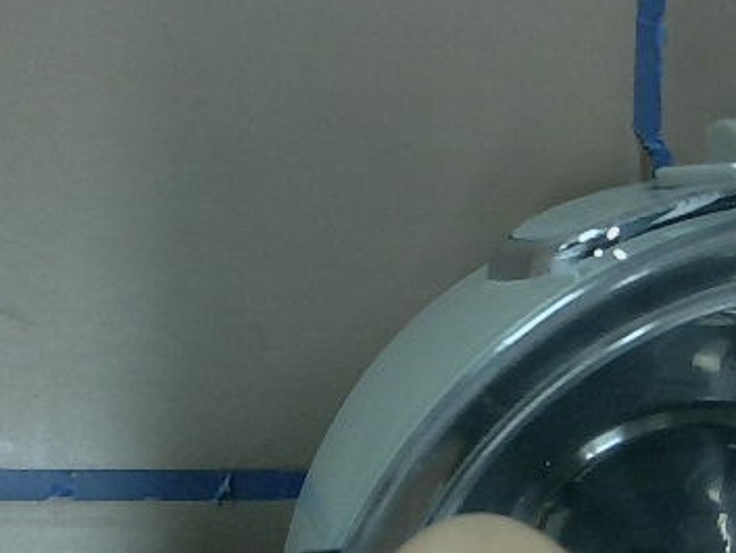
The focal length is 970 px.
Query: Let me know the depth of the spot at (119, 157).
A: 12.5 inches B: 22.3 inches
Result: A
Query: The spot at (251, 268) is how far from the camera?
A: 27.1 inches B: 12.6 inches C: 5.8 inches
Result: B
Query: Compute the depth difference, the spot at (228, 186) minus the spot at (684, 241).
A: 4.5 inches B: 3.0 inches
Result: A
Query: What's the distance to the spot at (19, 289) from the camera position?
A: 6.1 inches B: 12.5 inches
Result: B
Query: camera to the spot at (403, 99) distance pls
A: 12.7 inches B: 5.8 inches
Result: A
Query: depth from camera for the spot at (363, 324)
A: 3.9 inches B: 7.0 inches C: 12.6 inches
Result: C
